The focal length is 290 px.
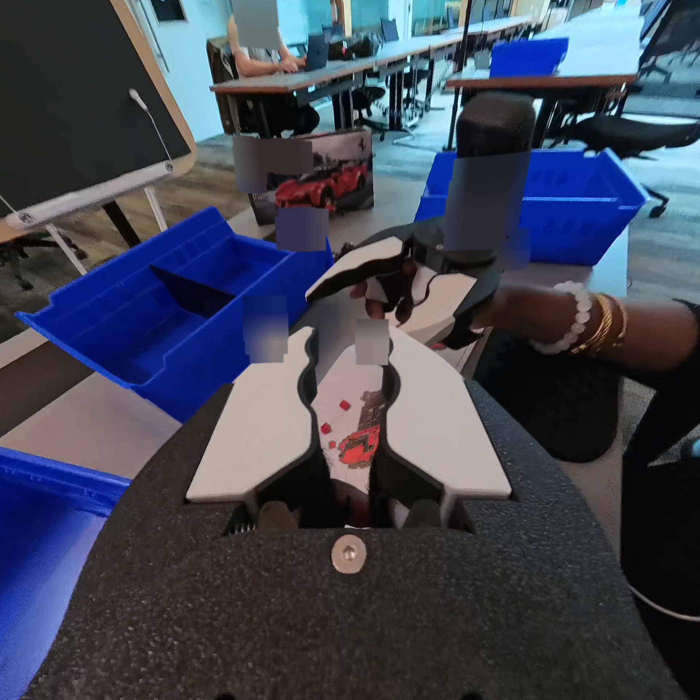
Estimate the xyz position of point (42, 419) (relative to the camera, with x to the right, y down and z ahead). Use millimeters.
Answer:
(-356, 80, 340)

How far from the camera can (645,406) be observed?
104.9cm

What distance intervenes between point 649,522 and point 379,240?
0.991ft

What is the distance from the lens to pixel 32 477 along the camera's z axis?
0.706 feet

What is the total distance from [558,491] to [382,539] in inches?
1.58

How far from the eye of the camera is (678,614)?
0.184 metres

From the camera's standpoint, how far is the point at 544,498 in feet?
0.200

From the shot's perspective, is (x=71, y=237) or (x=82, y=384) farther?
(x=71, y=237)

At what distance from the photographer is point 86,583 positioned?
1.97 inches

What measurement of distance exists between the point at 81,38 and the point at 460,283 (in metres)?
0.547

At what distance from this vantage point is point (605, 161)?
47.7cm

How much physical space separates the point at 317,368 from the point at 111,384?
260 millimetres

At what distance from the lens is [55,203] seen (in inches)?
13.87

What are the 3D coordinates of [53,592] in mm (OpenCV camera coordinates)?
(-223, 182, 220)

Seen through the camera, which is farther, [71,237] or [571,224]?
[71,237]

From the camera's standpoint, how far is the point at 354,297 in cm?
26.2

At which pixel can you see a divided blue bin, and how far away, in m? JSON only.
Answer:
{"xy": [151, 322], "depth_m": 0.424}

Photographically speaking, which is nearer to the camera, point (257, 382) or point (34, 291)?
point (257, 382)

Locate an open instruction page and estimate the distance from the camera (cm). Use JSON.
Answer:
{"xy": [341, 378], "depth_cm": 34.2}
